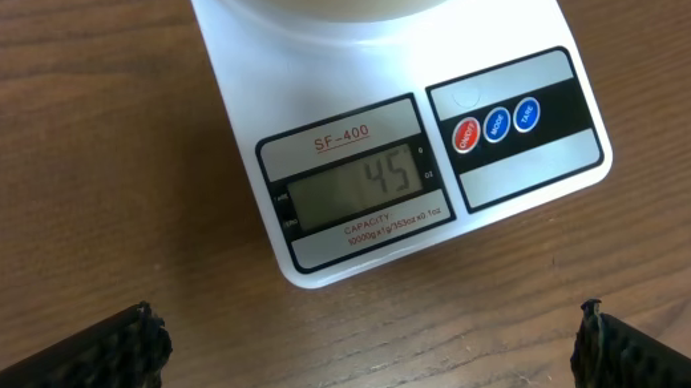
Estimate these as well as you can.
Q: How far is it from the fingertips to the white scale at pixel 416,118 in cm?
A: The white scale at pixel 416,118 lies roughly 10.2 cm from the fingertips.
